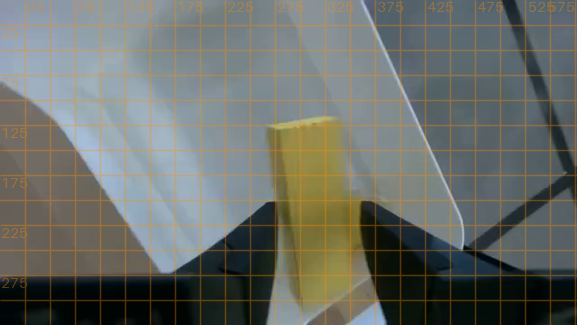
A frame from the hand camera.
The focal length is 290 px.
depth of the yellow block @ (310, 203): 103 mm
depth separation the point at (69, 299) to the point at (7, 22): 123 mm
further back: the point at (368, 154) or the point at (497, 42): the point at (497, 42)
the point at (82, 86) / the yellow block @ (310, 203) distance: 157 mm
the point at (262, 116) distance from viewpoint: 198 mm
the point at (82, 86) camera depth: 169 mm
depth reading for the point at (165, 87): 181 mm
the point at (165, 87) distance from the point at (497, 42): 264 mm
